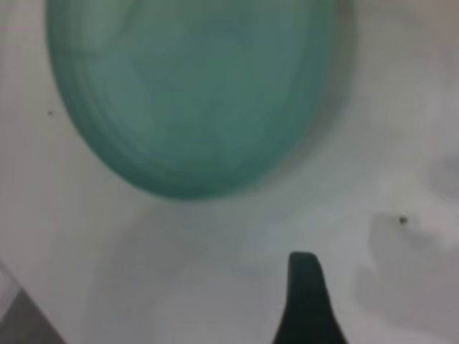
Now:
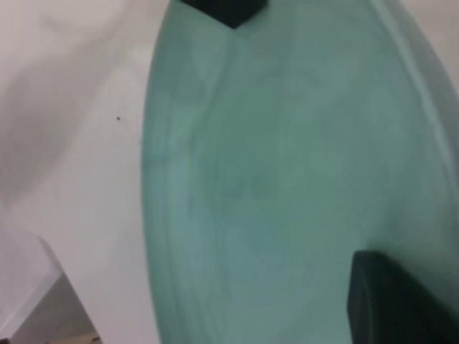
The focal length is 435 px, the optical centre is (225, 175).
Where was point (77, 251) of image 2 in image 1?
[20, 254]
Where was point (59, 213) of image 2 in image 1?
out of view
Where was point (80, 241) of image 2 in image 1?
[23, 244]
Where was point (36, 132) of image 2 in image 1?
out of view
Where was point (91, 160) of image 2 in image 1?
[22, 158]
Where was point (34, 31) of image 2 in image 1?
out of view
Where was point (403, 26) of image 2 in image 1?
out of view
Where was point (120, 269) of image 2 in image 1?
[69, 266]
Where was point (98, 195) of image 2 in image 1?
[35, 192]
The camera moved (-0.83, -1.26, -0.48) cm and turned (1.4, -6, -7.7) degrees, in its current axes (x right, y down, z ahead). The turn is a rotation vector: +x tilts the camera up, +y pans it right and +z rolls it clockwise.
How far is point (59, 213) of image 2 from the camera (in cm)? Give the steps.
In image 1: out of view, so can't triangulate
Depth: about 40.5 cm
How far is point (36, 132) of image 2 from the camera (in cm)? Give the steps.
In image 1: out of view, so can't triangulate
Depth: about 43.7 cm
